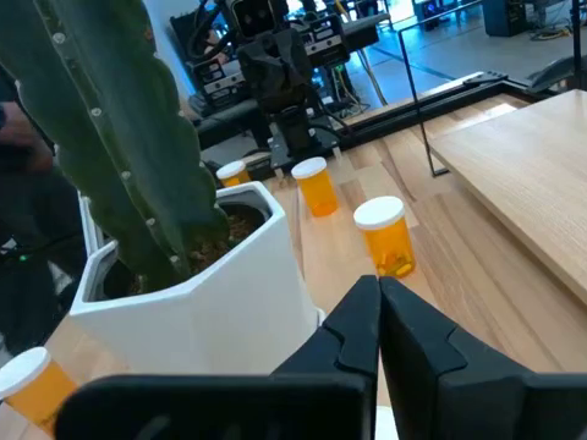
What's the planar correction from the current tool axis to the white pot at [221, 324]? left: 7.6 cm, down: 7.2 cm
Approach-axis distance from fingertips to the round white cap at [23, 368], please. 16.0 cm
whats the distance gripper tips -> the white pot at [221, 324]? 13.6 cm
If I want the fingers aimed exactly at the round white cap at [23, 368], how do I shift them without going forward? left: 26.8 cm, down: 16.7 cm
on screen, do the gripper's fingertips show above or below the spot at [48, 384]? above
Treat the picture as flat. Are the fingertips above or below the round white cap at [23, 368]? above
